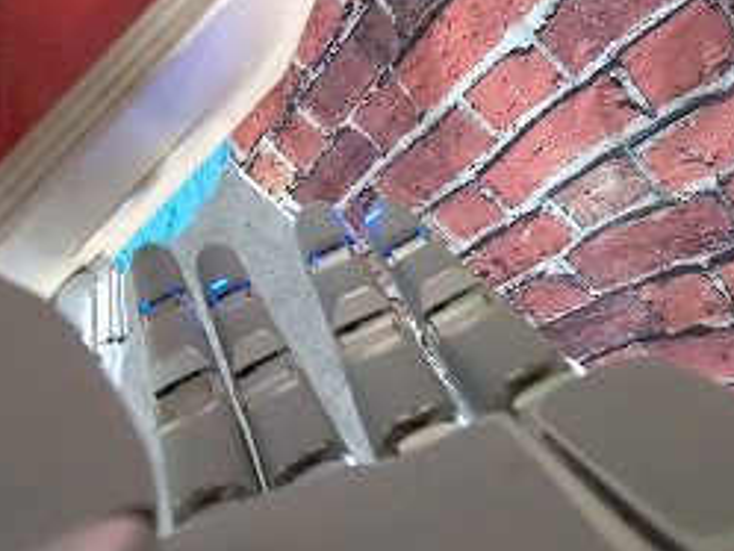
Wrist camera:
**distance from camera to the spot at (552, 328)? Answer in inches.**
34.8

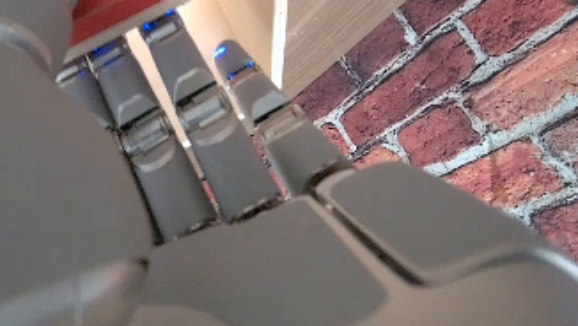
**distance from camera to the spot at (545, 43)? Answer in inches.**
19.8

